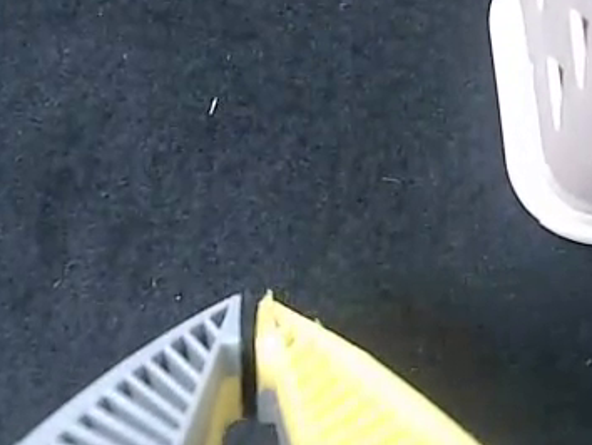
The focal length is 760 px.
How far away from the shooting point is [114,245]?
0.17 meters

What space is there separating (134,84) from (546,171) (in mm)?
98

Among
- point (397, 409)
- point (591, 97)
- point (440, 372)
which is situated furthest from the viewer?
point (440, 372)

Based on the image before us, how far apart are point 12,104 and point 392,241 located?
0.10 m

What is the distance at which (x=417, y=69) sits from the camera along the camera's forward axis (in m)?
0.18

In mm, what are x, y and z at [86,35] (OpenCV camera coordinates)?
(-53, -47, 189)

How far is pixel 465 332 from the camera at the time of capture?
163 millimetres

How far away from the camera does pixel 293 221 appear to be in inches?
6.77

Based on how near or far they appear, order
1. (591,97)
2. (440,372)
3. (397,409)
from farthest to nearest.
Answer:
(440,372), (591,97), (397,409)

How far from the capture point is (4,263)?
0.17 m

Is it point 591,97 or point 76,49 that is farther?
point 76,49

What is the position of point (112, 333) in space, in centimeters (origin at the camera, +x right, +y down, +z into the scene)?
(-4.0, 2.4, 16.8)

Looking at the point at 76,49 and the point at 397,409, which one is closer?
the point at 397,409

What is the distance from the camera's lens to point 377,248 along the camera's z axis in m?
0.17

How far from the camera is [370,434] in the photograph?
0.334ft

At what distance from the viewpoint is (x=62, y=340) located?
0.551 feet

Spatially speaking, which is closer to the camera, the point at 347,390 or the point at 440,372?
the point at 347,390

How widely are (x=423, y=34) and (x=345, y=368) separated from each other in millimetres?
99

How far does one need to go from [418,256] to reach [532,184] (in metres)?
0.03

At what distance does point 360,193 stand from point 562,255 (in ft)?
0.15

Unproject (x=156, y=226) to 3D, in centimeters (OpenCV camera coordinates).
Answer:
(-3.2, 0.1, 17.4)

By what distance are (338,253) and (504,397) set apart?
45 millimetres

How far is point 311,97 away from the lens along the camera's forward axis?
0.18 metres
